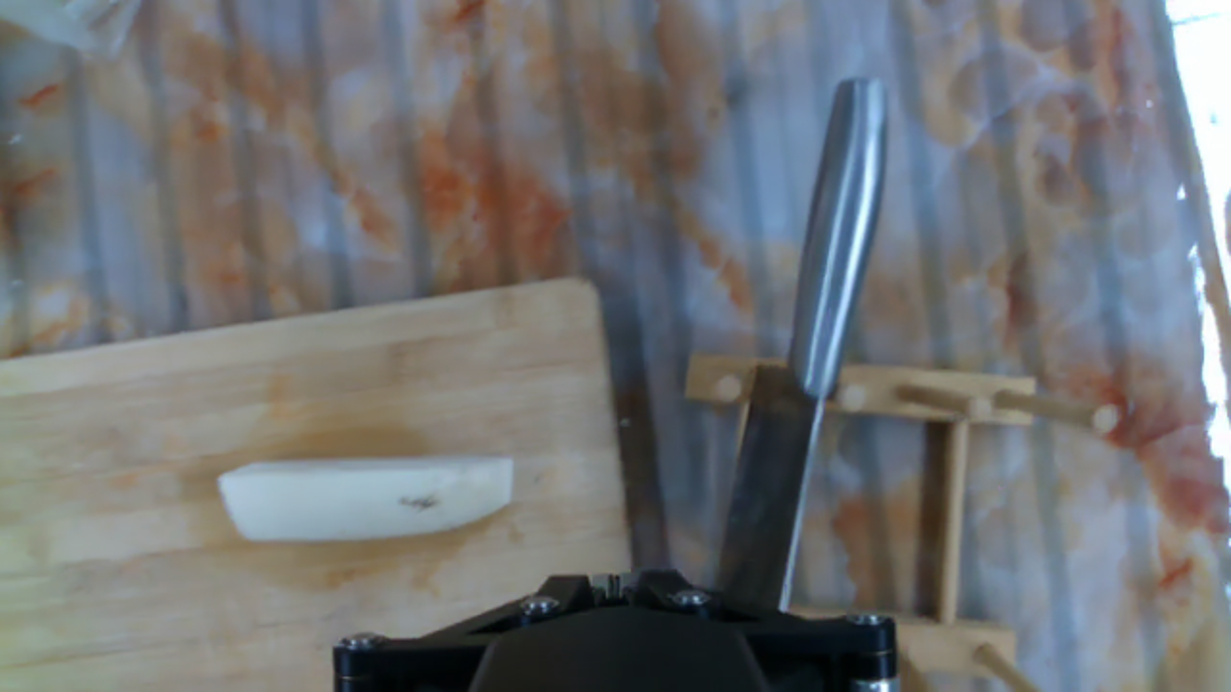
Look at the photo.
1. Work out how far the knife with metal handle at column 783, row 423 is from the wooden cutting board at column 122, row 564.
31.2 cm.
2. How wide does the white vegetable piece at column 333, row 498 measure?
3.5 cm.
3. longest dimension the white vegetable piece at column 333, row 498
11.9 cm.
